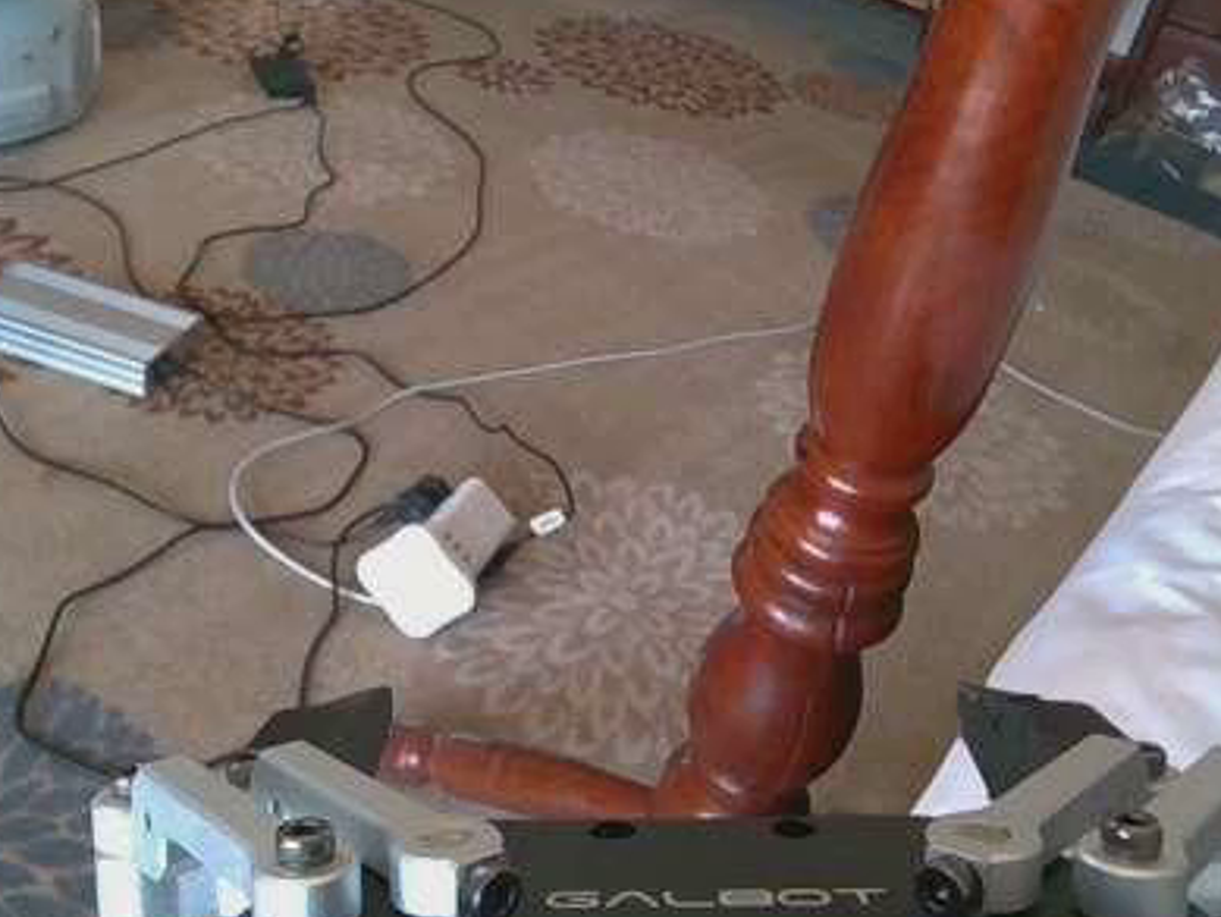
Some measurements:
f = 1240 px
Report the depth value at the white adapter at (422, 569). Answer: Estimated at 47.7 in.
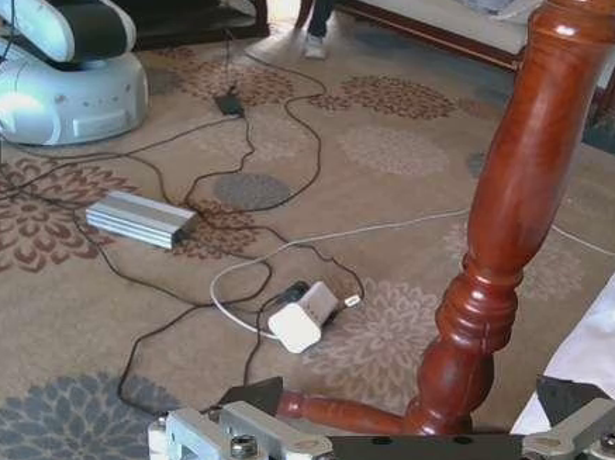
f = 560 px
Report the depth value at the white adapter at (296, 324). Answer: Estimated at 48.1 in.
